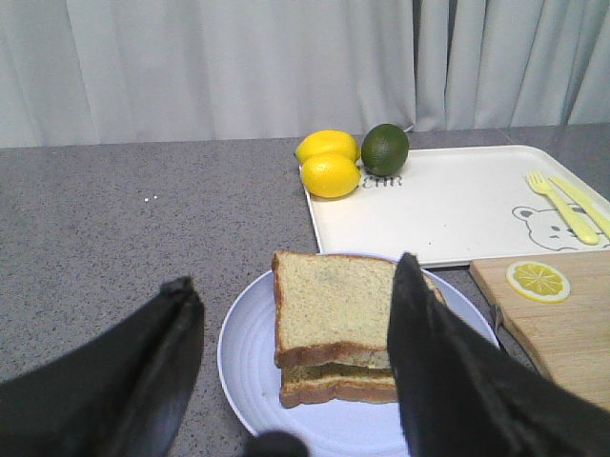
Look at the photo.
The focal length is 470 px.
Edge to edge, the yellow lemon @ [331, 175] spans 75 mm.
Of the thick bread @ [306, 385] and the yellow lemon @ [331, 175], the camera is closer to the thick bread.
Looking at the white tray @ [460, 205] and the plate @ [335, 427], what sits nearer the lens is the plate.
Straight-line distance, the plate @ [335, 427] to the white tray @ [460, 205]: 356 mm.
